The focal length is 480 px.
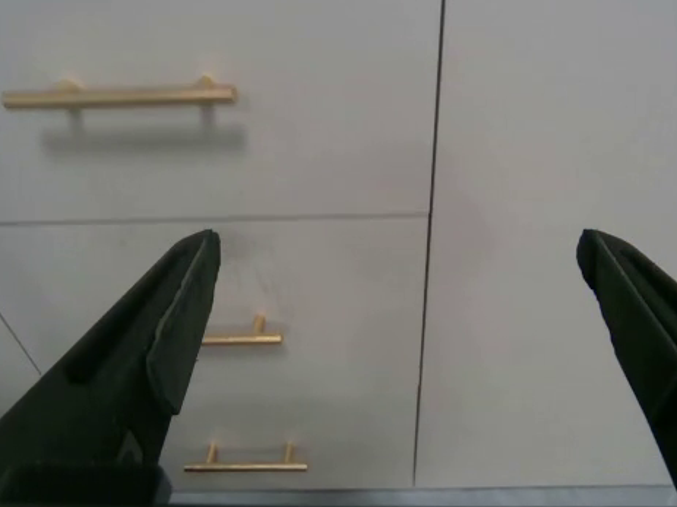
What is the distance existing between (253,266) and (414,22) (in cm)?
23.2

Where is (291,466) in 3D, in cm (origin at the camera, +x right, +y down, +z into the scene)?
(-5.8, 26.9, 60.0)

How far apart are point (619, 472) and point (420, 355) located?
1.383ft

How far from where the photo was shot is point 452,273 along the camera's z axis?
1.350ft

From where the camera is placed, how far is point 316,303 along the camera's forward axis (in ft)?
1.436

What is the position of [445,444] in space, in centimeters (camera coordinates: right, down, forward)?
(13.9, 24.9, 60.6)

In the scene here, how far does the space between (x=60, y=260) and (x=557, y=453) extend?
2.050 ft

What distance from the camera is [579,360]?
486mm

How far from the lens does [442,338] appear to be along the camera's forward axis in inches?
18.39

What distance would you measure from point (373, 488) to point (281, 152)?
554 mm

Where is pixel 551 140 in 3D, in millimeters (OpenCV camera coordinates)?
(150, -79, 325)

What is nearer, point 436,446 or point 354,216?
point 354,216

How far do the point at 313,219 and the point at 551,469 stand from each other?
539 millimetres

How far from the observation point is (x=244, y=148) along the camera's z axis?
0.337 metres

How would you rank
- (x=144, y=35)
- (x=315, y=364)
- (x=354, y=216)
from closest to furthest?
(x=144, y=35)
(x=354, y=216)
(x=315, y=364)

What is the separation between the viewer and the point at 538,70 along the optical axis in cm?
29.2

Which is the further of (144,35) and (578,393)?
(578,393)

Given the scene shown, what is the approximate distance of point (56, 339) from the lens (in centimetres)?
47.7

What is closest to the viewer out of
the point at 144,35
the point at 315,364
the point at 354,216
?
the point at 144,35

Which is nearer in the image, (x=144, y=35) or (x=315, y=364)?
(x=144, y=35)

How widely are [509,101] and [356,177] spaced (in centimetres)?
11.8

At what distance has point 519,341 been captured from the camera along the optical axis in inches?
18.41

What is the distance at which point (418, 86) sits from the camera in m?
0.303
